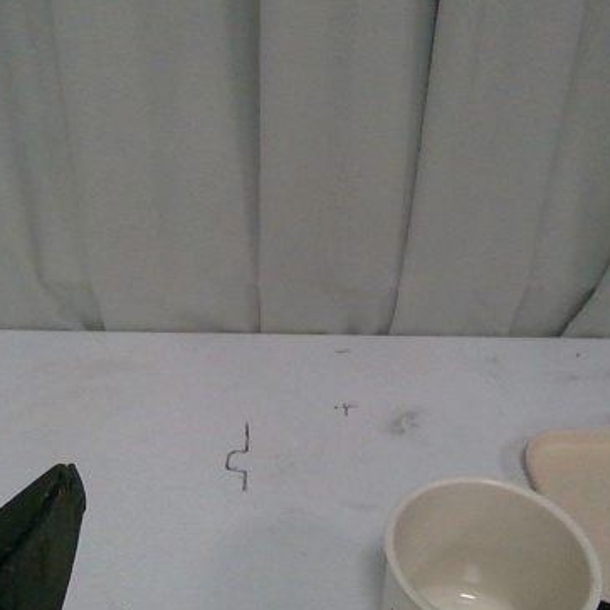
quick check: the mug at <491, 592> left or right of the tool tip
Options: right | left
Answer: right
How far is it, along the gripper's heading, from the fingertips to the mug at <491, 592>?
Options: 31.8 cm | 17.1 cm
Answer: 17.1 cm
